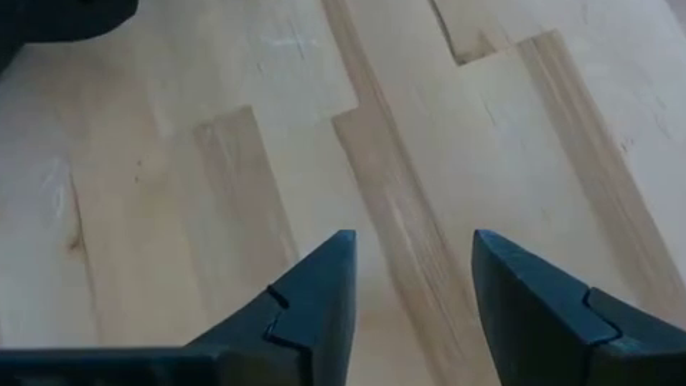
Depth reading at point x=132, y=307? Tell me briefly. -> Maybe 20.1 centimeters.
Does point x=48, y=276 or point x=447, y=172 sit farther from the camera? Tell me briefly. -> Point x=48, y=276 is the more distant one.
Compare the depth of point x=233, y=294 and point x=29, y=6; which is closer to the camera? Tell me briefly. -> Point x=29, y=6, by the look of it.
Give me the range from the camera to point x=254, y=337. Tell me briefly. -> Close to 6.2 centimeters.
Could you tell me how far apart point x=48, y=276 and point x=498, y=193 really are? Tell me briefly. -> Close to 19.3 centimeters.
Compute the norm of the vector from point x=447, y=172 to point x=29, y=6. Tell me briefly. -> Roughly 15.4 centimeters in a straight line.
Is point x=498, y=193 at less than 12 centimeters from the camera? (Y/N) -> N
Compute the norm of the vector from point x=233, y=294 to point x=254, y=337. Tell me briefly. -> It comes to 13.7 centimeters.
